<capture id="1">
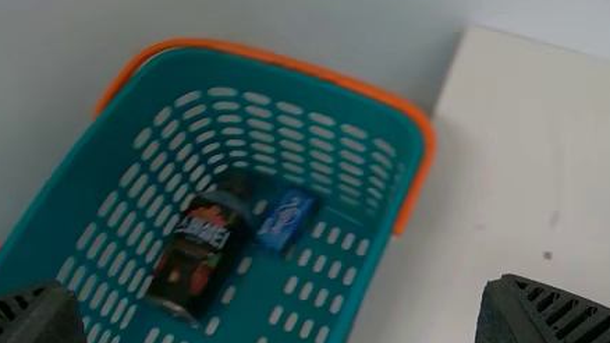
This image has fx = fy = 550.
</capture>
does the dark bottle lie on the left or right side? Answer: left
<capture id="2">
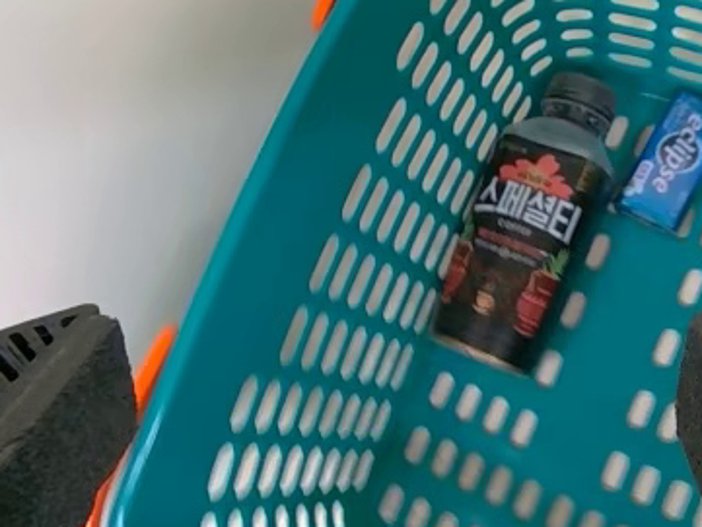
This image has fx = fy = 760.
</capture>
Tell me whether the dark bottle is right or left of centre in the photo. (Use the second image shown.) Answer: right
